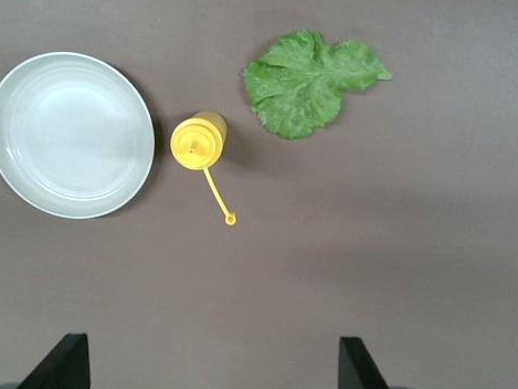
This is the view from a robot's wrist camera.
Operator: Distance of the leaf @ 298,83 from the lens?
Robot: The leaf @ 298,83 sits about 505 mm away.
Operator: check: width of the leaf @ 298,83 < 90 mm? True or false?
Robot: false
